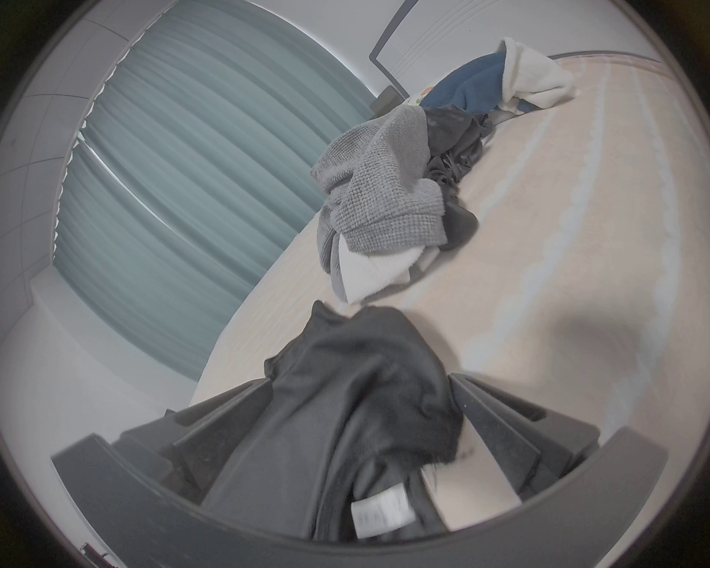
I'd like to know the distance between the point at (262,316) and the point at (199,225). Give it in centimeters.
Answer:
About 119.4 cm.
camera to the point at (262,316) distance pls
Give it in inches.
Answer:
About 19.4 in.
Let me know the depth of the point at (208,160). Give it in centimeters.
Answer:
About 94.8 cm.
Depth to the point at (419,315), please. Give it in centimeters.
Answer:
About 13.6 cm.
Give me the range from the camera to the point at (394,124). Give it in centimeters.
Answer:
About 14.6 cm.
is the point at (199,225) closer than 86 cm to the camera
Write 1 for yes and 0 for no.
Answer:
0
